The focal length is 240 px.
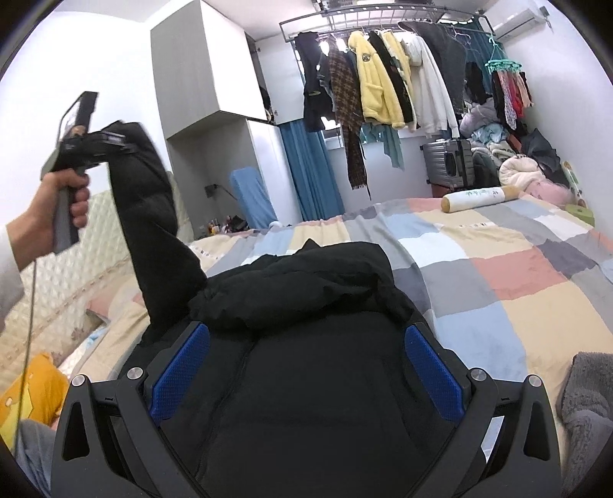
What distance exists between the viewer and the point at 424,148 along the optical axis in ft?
6.206

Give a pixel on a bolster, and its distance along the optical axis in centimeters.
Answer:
(479, 198), 71.1 centimeters

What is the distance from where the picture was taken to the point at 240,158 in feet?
4.973

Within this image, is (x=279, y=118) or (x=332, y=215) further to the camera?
(x=332, y=215)

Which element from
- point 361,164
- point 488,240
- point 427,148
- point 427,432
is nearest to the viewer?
point 427,432

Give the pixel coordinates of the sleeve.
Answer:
(152, 214)

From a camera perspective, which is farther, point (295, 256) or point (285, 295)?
point (295, 256)

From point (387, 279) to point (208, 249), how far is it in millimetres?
846

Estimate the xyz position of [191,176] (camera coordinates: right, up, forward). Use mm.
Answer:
(-778, 542, 1431)

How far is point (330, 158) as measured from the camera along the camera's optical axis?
2.175 metres

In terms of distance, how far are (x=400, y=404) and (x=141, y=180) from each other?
48.7cm

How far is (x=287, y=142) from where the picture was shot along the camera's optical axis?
2081 millimetres

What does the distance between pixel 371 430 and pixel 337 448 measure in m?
0.038

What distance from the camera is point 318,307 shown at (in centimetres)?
35.4

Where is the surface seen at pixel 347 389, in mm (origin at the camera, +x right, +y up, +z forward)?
(50, -156, 238)

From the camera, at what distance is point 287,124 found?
79.10 inches

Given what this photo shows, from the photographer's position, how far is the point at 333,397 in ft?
0.758

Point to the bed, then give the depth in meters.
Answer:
[479,267], 0.417 meters

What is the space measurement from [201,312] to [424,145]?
2296 mm

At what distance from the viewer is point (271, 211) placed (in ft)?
5.085

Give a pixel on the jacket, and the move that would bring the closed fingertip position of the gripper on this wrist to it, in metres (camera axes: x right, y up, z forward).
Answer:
(306,344), offset (0.002, -0.092, 0.192)
